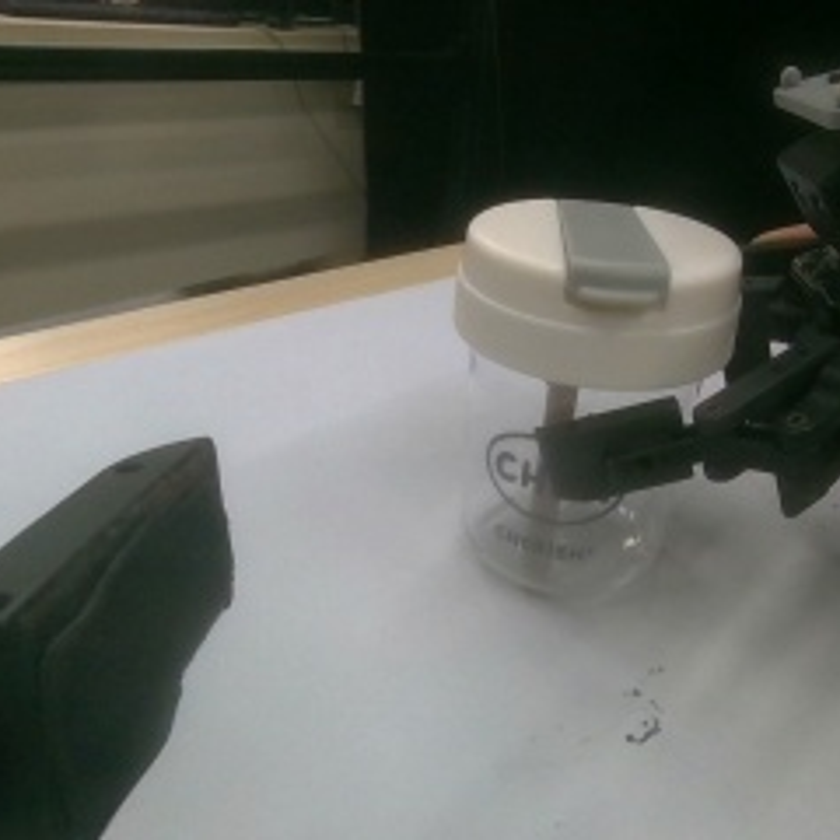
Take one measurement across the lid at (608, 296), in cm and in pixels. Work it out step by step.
Real size ≈ 7.5 cm
Edge pixels: (460, 281), (735, 309)
Apparent size = √((735 − 460)² + (309 − 281)²) = 276 px
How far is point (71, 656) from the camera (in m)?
0.06
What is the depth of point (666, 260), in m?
0.19
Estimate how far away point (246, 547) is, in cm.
26.2
